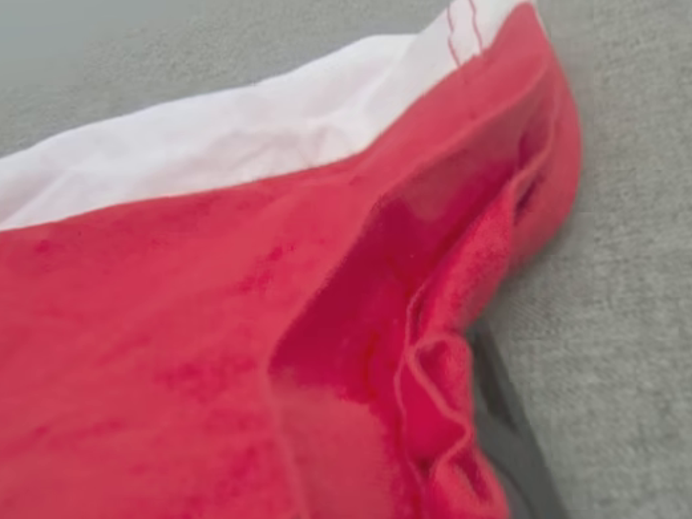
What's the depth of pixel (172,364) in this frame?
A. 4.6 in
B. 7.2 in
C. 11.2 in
A
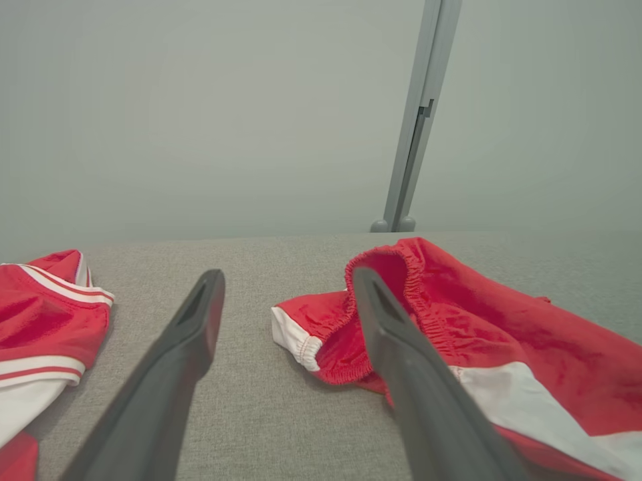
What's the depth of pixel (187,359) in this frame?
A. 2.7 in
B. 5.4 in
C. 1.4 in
A
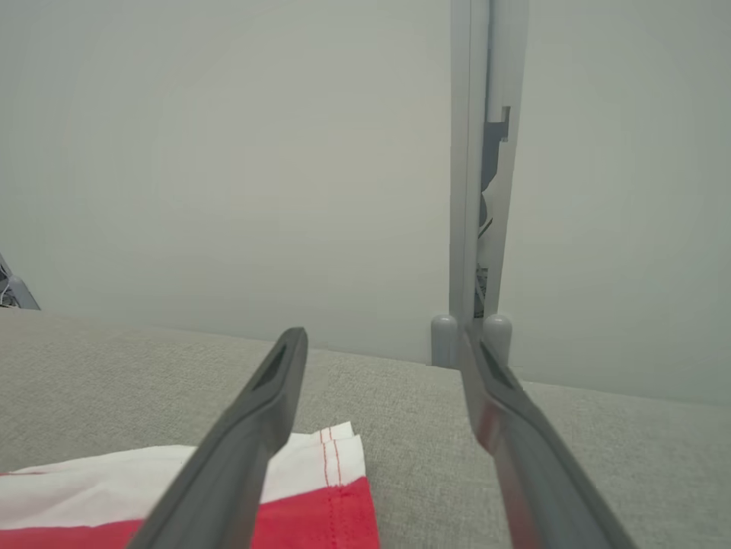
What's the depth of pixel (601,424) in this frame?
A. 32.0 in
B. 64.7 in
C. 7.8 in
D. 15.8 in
C
